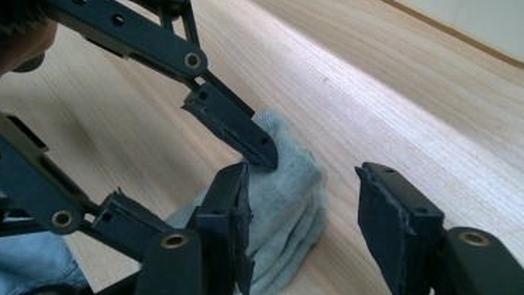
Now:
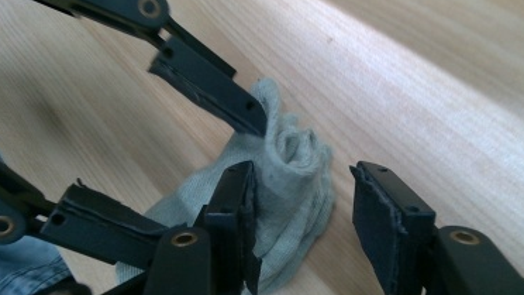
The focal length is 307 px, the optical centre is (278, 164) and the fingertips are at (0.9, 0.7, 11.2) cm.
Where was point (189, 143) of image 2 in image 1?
[201, 163]
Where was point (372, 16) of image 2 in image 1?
[361, 61]
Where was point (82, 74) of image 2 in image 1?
[106, 100]
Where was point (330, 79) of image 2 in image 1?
[325, 112]
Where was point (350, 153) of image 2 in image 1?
[341, 174]
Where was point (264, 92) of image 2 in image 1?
[269, 120]
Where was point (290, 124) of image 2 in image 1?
[291, 148]
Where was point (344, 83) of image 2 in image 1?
[337, 116]
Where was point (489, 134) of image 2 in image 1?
[458, 161]
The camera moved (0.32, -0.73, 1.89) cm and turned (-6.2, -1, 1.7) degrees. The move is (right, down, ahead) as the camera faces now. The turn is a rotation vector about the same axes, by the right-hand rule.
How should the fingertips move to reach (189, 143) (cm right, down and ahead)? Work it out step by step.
Match in image 1: (201, 163)
Lens distortion: small
Without the rotation = (201, 163) rotated by (6.2, 1, -1.7) degrees = (206, 132)
Parallax in x = 206 − 189 = 17 px
Pixels from centre = 206 − 278 = -72 px
Depth = (focal length × move right − pixels from centre × move ahead) ÷ parallax = (307 × 0.32 − (-72) × 1.89) ÷ 17 = (98.24 − (-136.08)) ÷ 17 = 234.32 ÷ 17 = 13.8 cm
Right of the camera = (x − centre x) × depth ÷ focal length = (189 − 278) × 13.8 ÷ 307 = -4.0 cm
Down from the camera = (y − centre y) × depth ÷ focal length = (143 − 164) × 13.8 ÷ 307 = -0.9 cm
From the fingertips = (right, down, depth) − fingertips = (-4.0, -0.9, 13.8) − (0.9, 0.7, 11.2) = (-4.9, -1.6, 2.6) cm
Between the fingers? no
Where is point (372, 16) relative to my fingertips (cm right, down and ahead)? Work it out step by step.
Match in image 1: (361, 61)
Lens distortion: small
Without the rotation = (361, 61) rotated by (6.2, 1, -1.7) degrees = (367, 19)
Parallax in x = 367 − 372 = -5 px, too small to triangulate
Estimated depth ≈ 13.6 cm
Right of the camera = (x − centre x) × depth ÷ focal length = (372 − 278) × 13.6 ÷ 307 = 4.2 cm
Down from the camera = (y − centre y) × depth ÷ focal length = (16 − 164) × 13.6 ÷ 307 = -6.6 cm
From the fingertips = (right, down, depth) − fingertips = (4.2, -6.6, 13.6) − (0.9, 0.7, 11.2) = (3.3, -7.3, 2.4) cm
Between the fingers? no
